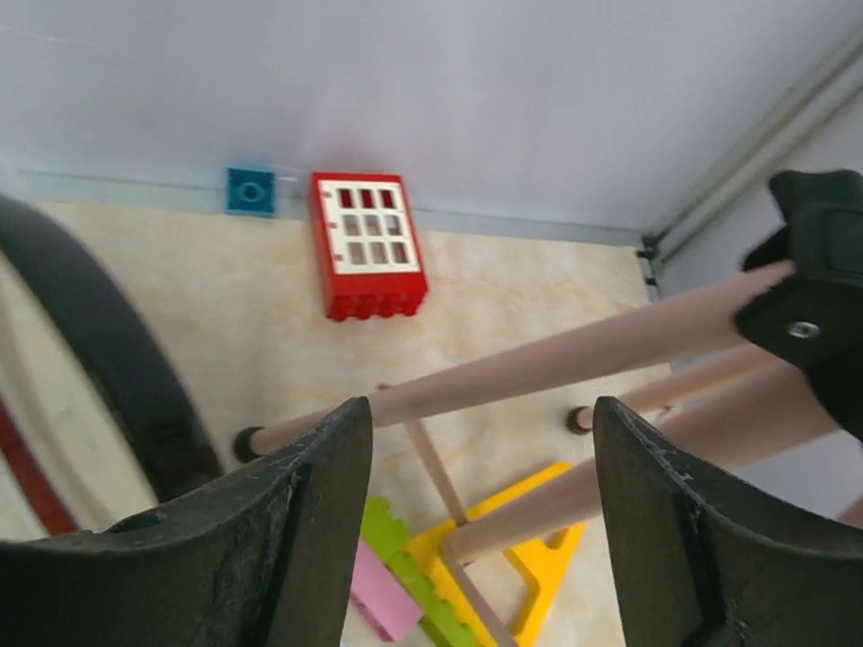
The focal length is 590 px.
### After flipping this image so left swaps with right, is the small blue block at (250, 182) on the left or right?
right

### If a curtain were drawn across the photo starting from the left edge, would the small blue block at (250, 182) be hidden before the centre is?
yes

